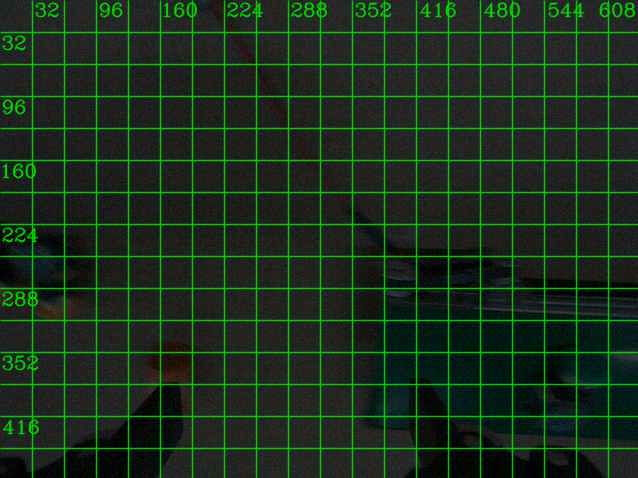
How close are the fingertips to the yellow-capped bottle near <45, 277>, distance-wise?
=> Estimated at 31.9 cm.
